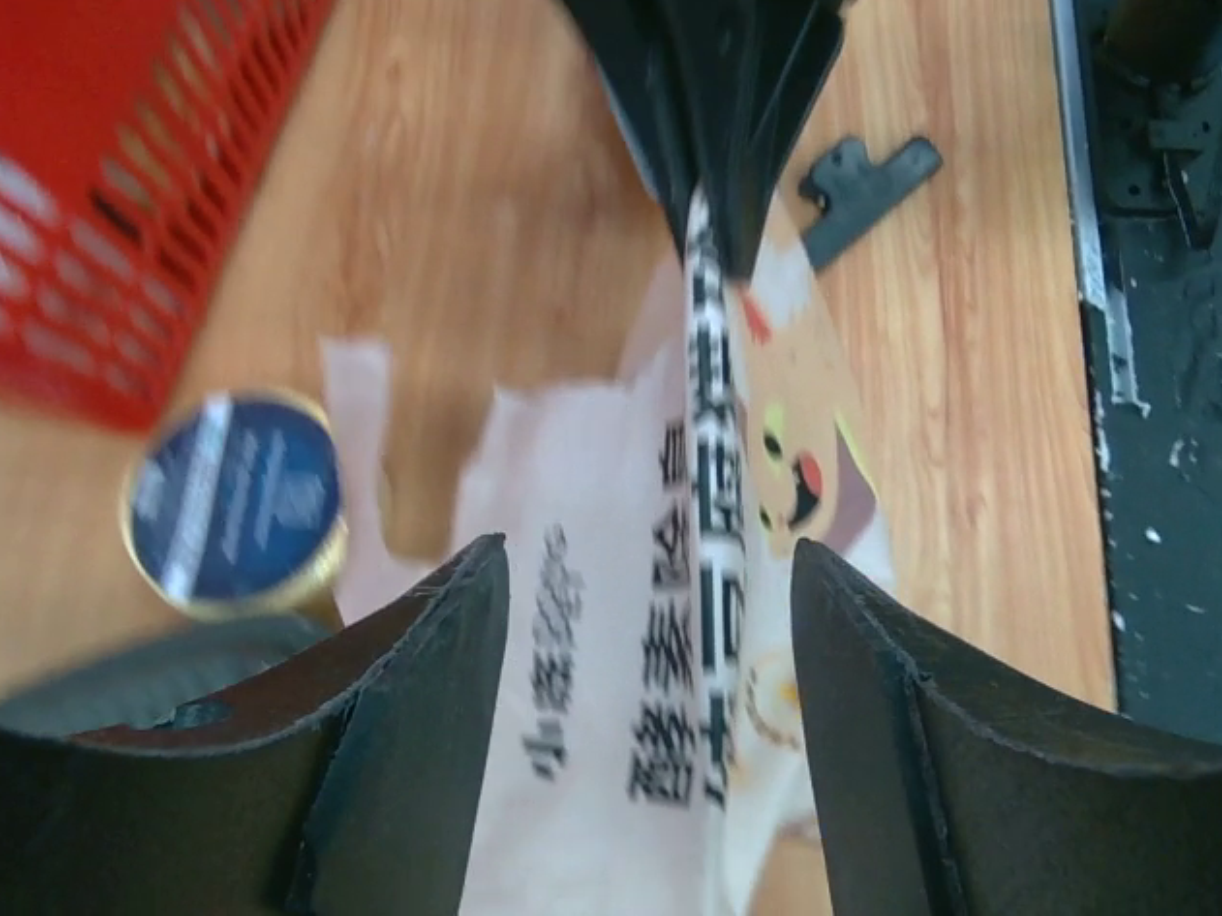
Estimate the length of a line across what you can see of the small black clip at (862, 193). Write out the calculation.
Physical size: about 4.3 cm
Edges: (827, 153), (882, 216)
Size in the image = sqrt((882 - 827)^2 + (216 - 153)^2) = 84 px
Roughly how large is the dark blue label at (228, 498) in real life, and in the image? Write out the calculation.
Physical size: about 9.3 cm
Edges: (128, 502), (339, 494)
Size in the image = sqrt((339 - 128)^2 + (502 - 494)^2) = 211 px
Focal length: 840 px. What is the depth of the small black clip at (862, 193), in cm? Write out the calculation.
Distance from the camera = focal length * physical size / size in the image = 840 * 4.3 / 84 = 43.0 cm
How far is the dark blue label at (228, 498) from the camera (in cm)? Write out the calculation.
Distance from the camera = focal length * physical size / size in the image = 840 * 9.3 / 211 = 37.0 cm
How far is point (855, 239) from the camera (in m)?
0.426
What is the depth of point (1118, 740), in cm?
7.2
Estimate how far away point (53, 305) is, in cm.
32.2
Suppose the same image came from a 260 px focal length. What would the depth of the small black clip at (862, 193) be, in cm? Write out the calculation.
Distance from the camera = focal length * physical size / size in the image = 260 * 4.3 / 84 = 13.3 cm
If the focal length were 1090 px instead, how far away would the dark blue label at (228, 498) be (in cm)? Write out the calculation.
Distance from the camera = focal length * physical size / size in the image = 1090 * 9.3 / 211 = 48.0 cm
